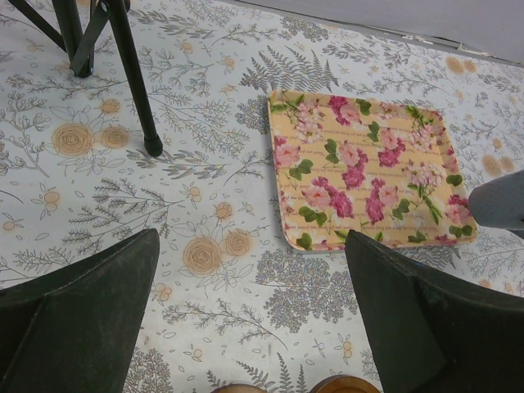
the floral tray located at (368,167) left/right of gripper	Right
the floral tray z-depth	17in
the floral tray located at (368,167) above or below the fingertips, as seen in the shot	Above
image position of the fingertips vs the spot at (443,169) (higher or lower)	Lower
